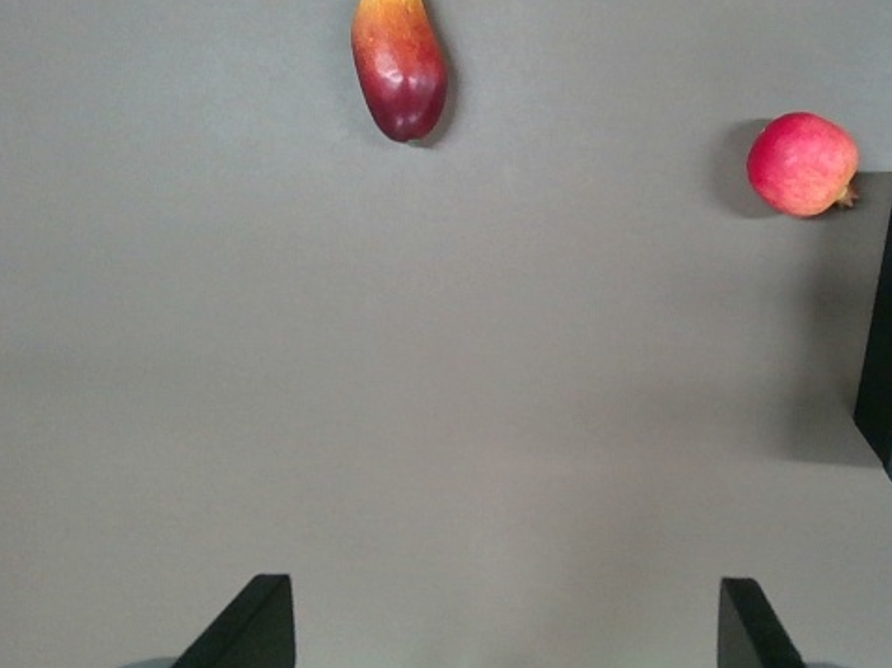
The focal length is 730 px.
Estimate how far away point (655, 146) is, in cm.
59.0
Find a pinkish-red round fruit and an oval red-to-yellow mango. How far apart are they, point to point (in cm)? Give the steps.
Pinkish-red round fruit: at (803, 161), depth ≈ 52.4 cm
Oval red-to-yellow mango: at (392, 40), depth ≈ 53.0 cm
Difference in the image plane ≈ 31.3 cm
Depth difference = 53.0 - 52.4 = 0.6 cm
Distance = √(difference in the image plane² + depth difference²) = √(31.3² + 0.6²) = 31.3 cm
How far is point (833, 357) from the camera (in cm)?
62.6
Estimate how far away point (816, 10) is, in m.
0.56
